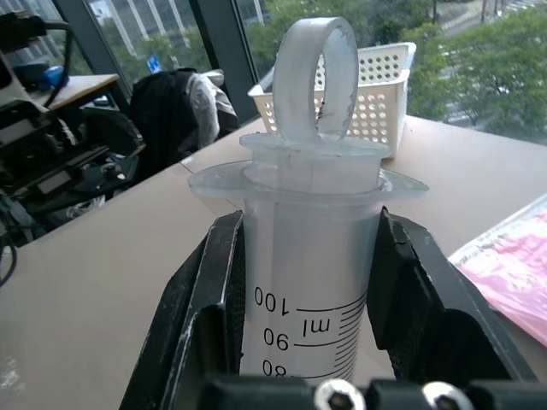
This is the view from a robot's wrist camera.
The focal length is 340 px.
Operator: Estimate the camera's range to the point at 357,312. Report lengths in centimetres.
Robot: 9 centimetres, roughly.
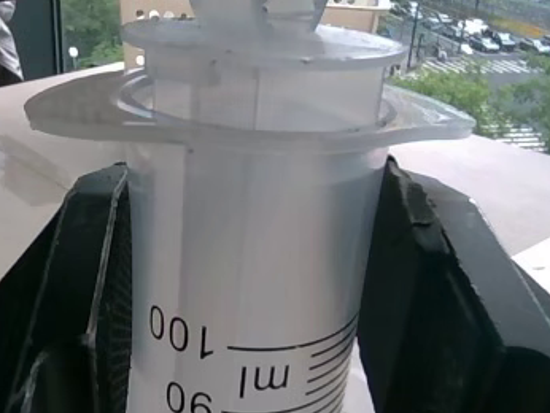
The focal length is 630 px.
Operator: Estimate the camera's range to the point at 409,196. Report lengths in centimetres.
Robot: 8 centimetres, roughly.
